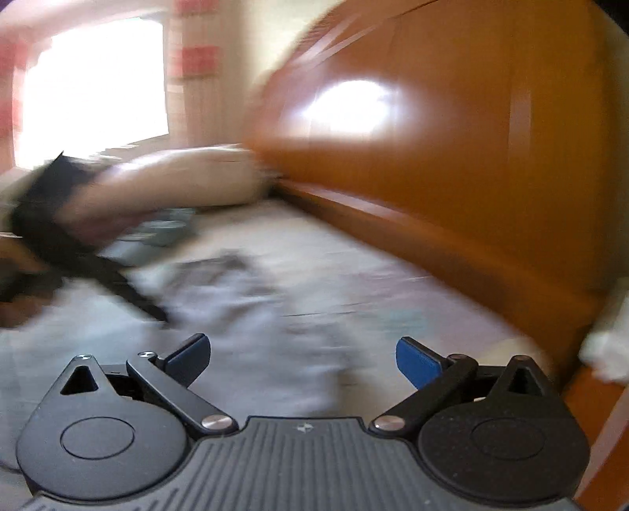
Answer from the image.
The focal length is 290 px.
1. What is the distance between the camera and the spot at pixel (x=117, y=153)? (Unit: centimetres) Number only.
198
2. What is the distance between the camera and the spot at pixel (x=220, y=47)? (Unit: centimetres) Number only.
190
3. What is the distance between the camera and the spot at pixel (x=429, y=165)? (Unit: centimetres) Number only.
34
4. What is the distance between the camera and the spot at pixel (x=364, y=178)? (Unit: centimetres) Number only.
50
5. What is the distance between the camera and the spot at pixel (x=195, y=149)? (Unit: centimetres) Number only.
92
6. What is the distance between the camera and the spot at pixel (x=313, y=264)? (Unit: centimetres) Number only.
44
